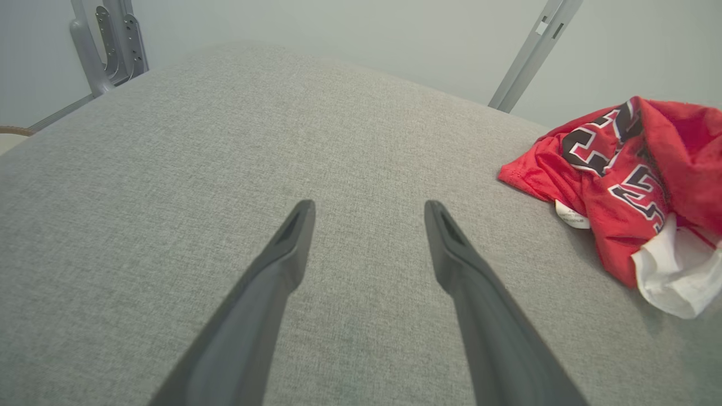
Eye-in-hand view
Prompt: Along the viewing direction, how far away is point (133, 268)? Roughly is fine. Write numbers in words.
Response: fourteen centimetres

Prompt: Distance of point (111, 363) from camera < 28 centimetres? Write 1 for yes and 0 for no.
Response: 1

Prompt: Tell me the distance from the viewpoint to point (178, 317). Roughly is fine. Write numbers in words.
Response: fourteen centimetres

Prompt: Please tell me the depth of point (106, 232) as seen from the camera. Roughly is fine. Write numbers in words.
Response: fifteen centimetres

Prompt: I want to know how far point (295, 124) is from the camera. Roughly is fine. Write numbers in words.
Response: twenty-six centimetres

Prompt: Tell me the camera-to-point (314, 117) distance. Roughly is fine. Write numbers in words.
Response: twenty-seven centimetres

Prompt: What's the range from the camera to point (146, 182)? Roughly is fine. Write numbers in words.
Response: eighteen centimetres

